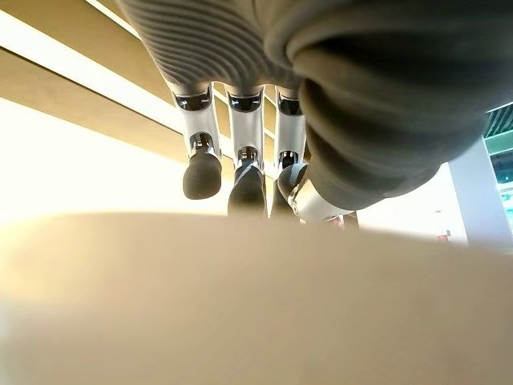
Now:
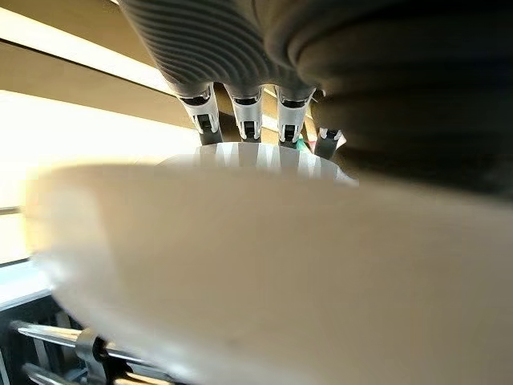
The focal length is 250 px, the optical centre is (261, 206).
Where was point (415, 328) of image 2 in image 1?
out of view
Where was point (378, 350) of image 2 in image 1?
out of view
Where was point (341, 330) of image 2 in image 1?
out of view
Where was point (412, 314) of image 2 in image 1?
out of view
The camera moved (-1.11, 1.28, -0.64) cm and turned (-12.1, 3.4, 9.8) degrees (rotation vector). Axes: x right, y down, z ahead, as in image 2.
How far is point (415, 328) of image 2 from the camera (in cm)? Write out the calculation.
Same point in image 1: out of view, so can't triangulate
Depth ~ 6.1 cm
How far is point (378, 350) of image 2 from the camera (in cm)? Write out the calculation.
Same point in image 1: out of view, so can't triangulate
Depth ~ 6.2 cm
